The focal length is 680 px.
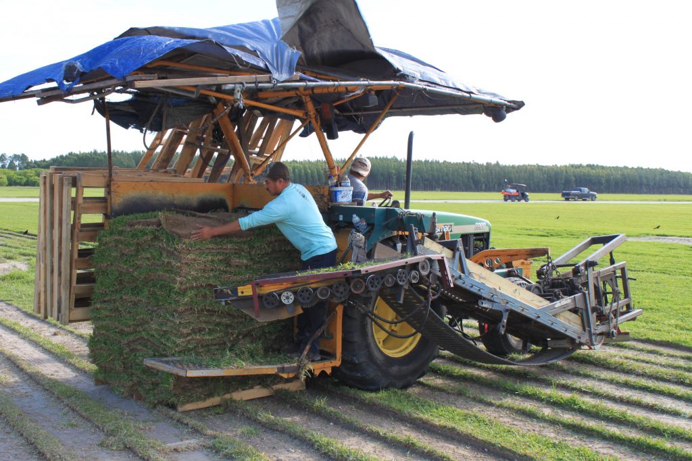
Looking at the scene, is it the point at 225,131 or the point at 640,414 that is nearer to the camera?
the point at 640,414

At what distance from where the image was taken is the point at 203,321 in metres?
5.53

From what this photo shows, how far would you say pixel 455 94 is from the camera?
311 inches

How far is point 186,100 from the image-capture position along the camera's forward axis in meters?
7.12

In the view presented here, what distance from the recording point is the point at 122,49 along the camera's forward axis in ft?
17.2

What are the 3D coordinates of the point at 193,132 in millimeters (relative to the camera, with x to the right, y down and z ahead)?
(-1823, -1172, 8094)

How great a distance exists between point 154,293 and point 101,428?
112cm

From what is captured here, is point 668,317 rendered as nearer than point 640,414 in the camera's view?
No

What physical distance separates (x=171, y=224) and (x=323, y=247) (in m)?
1.29

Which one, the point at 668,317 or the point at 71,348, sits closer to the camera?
the point at 71,348

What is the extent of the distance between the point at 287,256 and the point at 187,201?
125 cm

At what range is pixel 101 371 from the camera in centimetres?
616

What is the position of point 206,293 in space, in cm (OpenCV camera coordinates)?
(-114, 52, 552)

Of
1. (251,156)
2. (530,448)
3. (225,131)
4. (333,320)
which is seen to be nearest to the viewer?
(530,448)

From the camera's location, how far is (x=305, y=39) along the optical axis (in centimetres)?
695

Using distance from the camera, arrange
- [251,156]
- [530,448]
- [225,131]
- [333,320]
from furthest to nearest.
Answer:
[251,156] > [225,131] > [333,320] > [530,448]

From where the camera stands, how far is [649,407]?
577cm

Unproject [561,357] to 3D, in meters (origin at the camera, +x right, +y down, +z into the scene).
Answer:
(2.22, 1.31, 6.96)

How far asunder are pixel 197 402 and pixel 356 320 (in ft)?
4.90

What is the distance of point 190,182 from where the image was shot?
269 inches

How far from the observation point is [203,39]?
5691mm

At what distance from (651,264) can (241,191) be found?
39.9 feet

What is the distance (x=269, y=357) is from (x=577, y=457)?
2.57 meters
